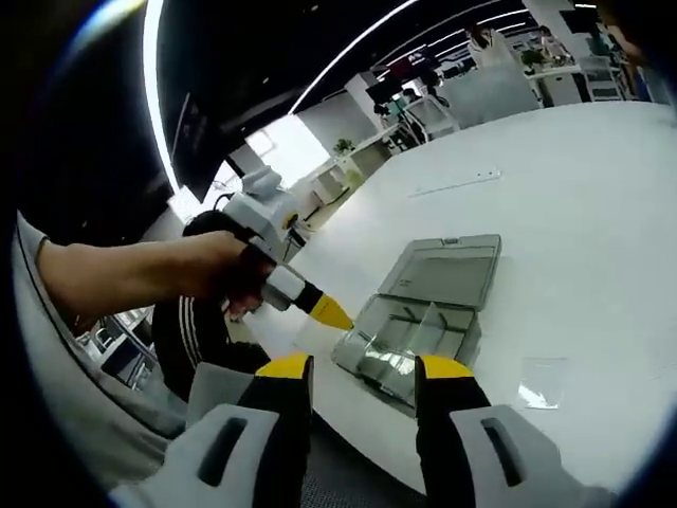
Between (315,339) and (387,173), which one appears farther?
(387,173)

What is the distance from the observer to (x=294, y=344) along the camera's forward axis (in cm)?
43.1

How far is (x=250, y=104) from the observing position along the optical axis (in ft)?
10.03

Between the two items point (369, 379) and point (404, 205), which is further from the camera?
point (404, 205)

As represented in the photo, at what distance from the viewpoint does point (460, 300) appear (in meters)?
0.24

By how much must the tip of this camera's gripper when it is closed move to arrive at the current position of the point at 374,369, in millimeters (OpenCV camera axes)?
(14, 97, 145)

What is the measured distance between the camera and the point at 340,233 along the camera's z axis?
2.521 ft

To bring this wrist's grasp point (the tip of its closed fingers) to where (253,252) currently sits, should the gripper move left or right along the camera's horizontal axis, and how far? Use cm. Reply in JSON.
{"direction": "left", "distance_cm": 10.7}

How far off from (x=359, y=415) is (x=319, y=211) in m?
4.91

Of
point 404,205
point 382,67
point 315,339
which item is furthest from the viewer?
point 382,67

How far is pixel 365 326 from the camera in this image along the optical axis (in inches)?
12.29

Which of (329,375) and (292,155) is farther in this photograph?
(292,155)

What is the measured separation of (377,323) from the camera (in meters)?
0.32

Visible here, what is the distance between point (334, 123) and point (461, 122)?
202.98 inches

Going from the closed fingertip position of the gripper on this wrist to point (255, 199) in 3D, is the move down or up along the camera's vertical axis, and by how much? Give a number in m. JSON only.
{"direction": "up", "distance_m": 0.114}

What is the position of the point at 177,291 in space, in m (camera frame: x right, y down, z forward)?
(-0.192, 0.037, 0.180)

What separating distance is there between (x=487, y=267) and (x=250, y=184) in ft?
0.97

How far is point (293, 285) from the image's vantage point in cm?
19.7

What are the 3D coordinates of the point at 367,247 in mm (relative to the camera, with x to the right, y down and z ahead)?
(29, -25, 565)

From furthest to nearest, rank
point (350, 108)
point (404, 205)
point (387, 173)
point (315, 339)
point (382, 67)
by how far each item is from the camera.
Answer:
point (350, 108) → point (382, 67) → point (387, 173) → point (404, 205) → point (315, 339)

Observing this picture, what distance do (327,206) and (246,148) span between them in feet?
7.56

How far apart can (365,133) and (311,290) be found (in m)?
6.36

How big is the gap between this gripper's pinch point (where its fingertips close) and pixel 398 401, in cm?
14.9

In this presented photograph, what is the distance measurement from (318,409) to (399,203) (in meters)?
0.57

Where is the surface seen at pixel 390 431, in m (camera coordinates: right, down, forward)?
(0.039, 0.194, 0.190)

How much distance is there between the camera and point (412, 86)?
330.0 cm

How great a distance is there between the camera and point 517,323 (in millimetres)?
194
